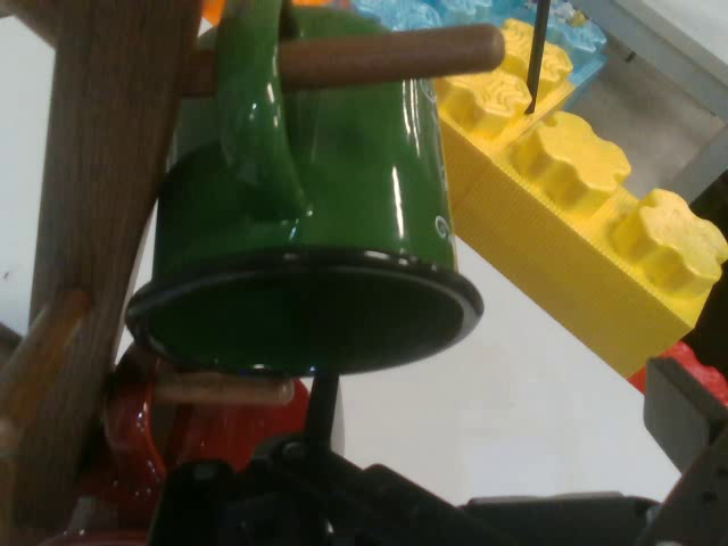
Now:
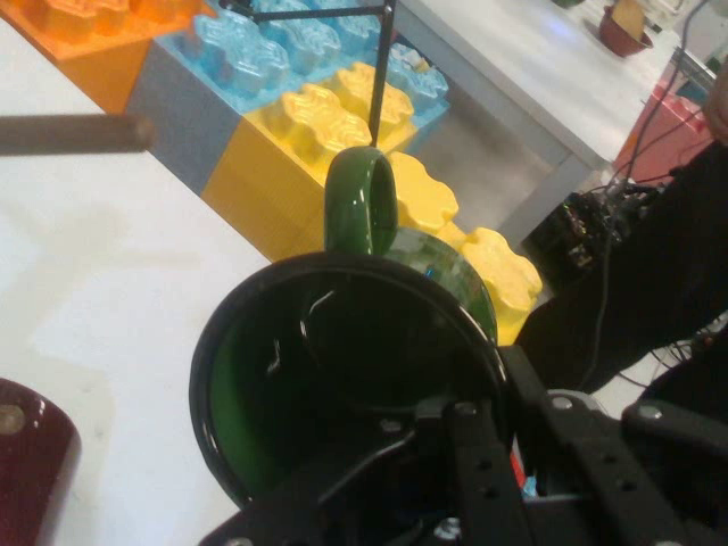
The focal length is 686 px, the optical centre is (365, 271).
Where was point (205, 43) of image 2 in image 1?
[359, 11]
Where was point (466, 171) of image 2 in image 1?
[610, 134]
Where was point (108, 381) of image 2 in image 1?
hidden
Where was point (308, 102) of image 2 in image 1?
hidden
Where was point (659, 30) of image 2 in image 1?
out of view
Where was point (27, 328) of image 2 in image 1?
hidden
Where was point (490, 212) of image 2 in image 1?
[639, 176]
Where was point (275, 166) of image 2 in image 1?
hidden
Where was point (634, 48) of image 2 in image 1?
out of view
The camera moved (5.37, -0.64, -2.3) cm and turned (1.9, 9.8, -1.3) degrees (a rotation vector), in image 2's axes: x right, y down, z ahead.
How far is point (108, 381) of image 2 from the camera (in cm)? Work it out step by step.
Match in image 1: hidden, so can't triangulate
Depth ≈ 44.8 cm
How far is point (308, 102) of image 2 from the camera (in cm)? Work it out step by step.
Match in image 1: hidden, so can't triangulate
Depth ≈ 89.5 cm
